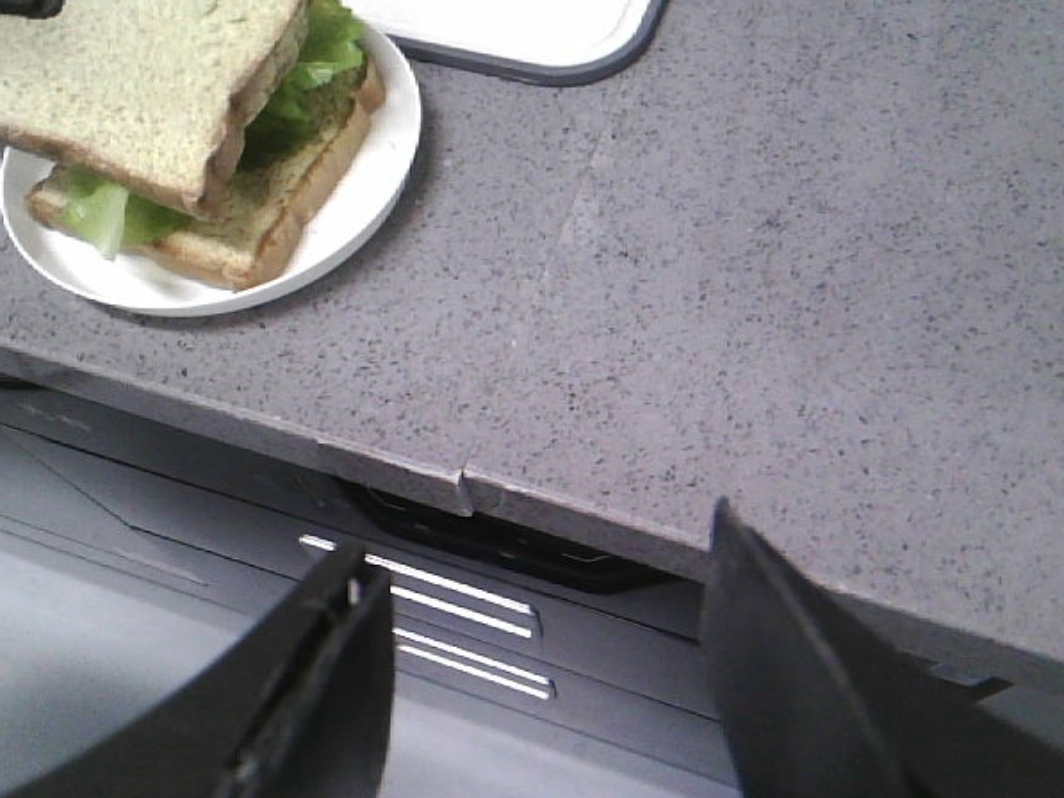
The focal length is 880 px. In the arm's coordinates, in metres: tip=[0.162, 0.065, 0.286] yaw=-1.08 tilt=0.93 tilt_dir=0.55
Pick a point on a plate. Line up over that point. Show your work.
Plate: at (360, 177)
Going straight down, the gripper lands at: (595, 781)
Offset right in the picture ≈ -0.088 m
Offset up in the picture ≈ 0.240 m
Picture right, in the arm's axes = (cos(yaw), sin(yaw)) = (cos(-1.08), sin(-1.08)) = (0.471, -0.882)
Picture up, in the arm's axes = (-sin(yaw), cos(yaw)) = (0.882, 0.471)
Move = offset right × picture right + offset up × picture up = -0.088 × (0.471, -0.882) + 0.240 × (0.882, 0.471) = (0.170, 0.191) m
Goal = tip + move = (0.162, 0.065) + (0.170, 0.191) = (0.332, 0.256) m
Distance to move = √(0.170² + 0.191²) = 0.256 m
Lined up before moving (within 0.02 m)? 0.256 ≥ 0.02, so no
